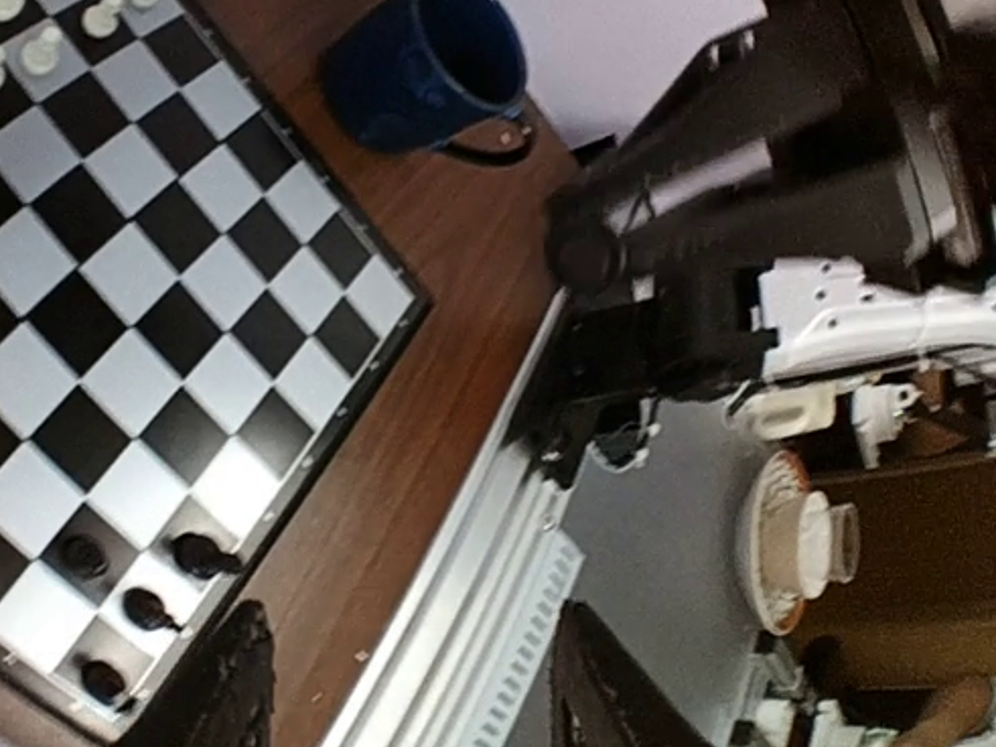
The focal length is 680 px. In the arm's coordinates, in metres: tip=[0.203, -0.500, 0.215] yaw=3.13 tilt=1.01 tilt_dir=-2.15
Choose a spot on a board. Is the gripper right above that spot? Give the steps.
Board: at (108, 317)
Where the gripper would land: (93, 554)
Gap right in the picture ≈ -0.003 m
Gap up in the picture ≈ 0.093 m
Picture right, in the arm's axes = (cos(yaw), sin(yaw)) = (cos(3.13), sin(3.13)) = (-1.000, 0.012)
Picture up, in the arm's axes = (-sin(yaw), cos(yaw)) = (-0.012, -1.000)
Move = gap right * picture right + gap up * picture up = -0.003 * (-1.000, 0.012) + 0.093 * (-0.012, -1.000) = (0.002, -0.093) m
Goal = tip + move = (0.203, -0.500) + (0.002, -0.093) = (0.205, -0.593) m
Distance to move = sqrt(0.002^2 + (-0.093)^2) = 0.093 m
Lined up (within 0.02 m)? 0.093 >= 0.02, so no
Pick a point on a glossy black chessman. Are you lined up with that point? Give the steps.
Glossy black chessman: at (197, 555)
Where the gripper would land: (93, 554)
Gap right in the picture ≈ 0.042 m
Gap up in the picture ≈ 0.003 m
Picture right, in the arm's axes = (cos(yaw), sin(yaw)) = (cos(3.13), sin(3.13)) = (-1.000, 0.012)
Picture up, in the arm's axes = (-sin(yaw), cos(yaw)) = (-0.012, -1.000)
Move = gap right * picture right + gap up * picture up = 0.042 * (-1.000, 0.012) + 0.003 * (-0.012, -1.000) = (-0.042, -0.002) m
Goal = tip + move = (0.203, -0.500) + (-0.042, -0.002) = (0.161, -0.502) m
Distance to move = sqrt((-0.042)^2 + (-0.002)^2) = 0.042 m
Lined up (within 0.02 m)? 0.042 >= 0.02, so no
